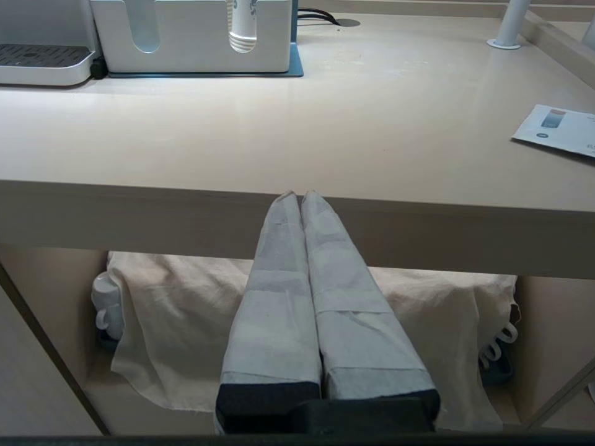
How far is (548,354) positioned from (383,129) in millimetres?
482

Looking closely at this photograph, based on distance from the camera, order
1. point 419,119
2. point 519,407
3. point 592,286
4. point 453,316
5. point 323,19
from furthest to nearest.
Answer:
point 323,19 > point 519,407 > point 453,316 > point 592,286 > point 419,119

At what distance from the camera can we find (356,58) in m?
0.686

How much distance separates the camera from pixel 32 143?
435 millimetres

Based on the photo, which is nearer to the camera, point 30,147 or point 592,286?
point 30,147

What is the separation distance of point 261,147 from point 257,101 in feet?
0.404

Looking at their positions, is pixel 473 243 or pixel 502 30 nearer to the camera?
pixel 473 243

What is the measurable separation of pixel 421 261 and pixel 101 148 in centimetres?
37.6

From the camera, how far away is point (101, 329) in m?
0.750

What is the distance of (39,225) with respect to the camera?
1.394 ft

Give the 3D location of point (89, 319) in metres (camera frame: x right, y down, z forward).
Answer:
(-0.384, 0.178, 0.706)

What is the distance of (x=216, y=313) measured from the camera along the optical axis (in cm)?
71.1

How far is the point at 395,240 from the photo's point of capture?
1.399 feet

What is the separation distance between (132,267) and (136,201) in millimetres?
353

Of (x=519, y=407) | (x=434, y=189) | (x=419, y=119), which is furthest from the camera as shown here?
(x=519, y=407)

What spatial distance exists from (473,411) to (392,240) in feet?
1.592

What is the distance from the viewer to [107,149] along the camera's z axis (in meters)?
0.432

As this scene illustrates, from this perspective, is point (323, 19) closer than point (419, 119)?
No

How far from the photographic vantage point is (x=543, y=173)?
0.443 m

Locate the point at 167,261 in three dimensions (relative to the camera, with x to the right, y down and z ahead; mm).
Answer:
(-236, 69, 708)

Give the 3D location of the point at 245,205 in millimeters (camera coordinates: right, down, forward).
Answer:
(-53, -17, 398)

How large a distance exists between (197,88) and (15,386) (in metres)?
0.621

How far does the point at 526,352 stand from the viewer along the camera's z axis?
733 millimetres
